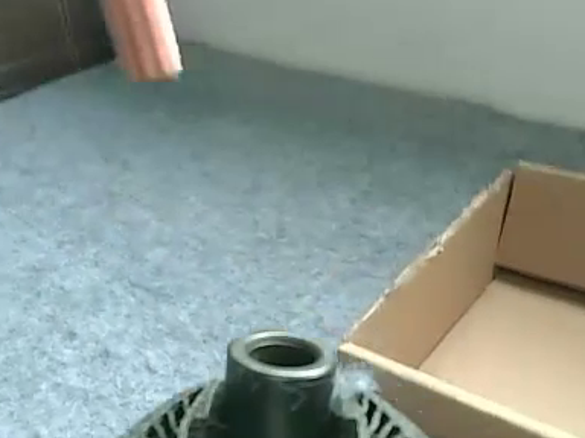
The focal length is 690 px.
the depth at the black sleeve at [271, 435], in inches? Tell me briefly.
The black sleeve at [271, 435] has a depth from the camera of 4.3 in.
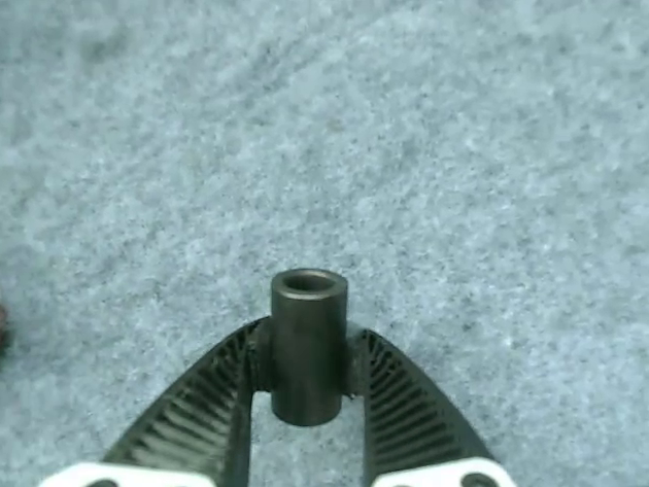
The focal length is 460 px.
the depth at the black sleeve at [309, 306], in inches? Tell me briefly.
The black sleeve at [309, 306] has a depth from the camera of 4.1 in.
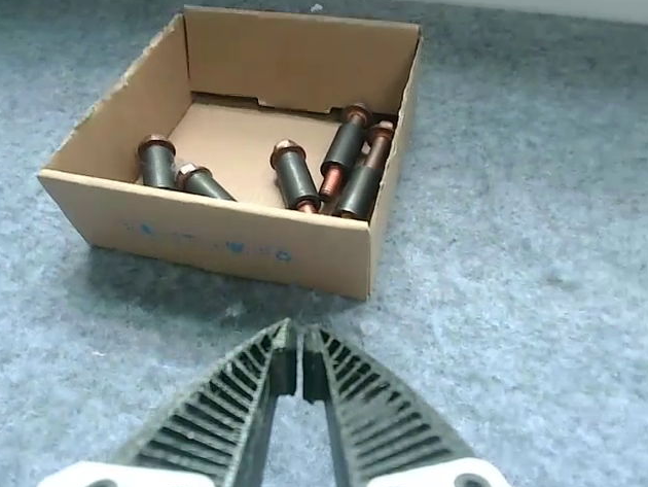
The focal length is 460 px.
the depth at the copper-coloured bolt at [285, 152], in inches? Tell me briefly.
The copper-coloured bolt at [285, 152] has a depth from the camera of 10.1 in.
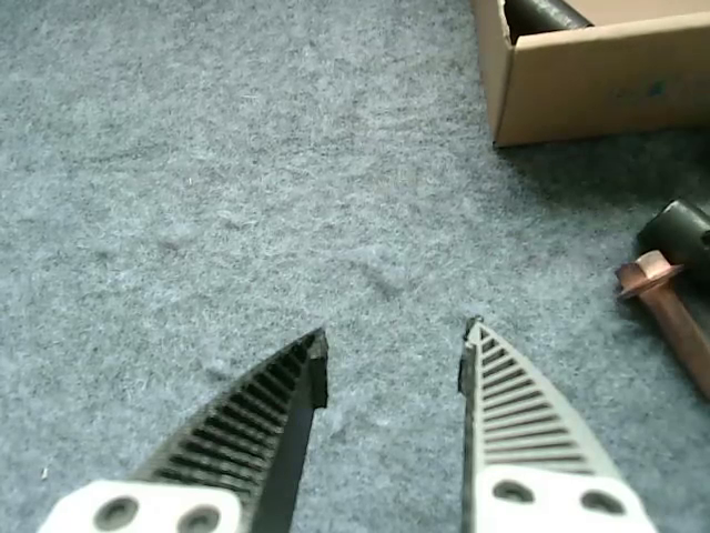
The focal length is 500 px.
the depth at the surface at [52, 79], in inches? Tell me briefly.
The surface at [52, 79] has a depth from the camera of 9.2 in.
